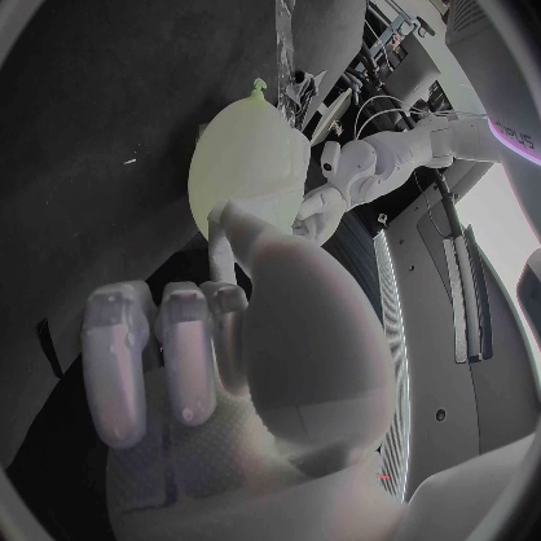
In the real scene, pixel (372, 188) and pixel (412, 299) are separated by 5.9 feet, point to point.
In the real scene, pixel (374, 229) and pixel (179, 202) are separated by 9.8 feet, point to point.
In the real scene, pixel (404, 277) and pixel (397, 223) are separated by 3.1 feet, point to point.
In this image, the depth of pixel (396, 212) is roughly 7.7 feet.
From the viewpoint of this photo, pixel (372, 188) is 0.9 feet away.
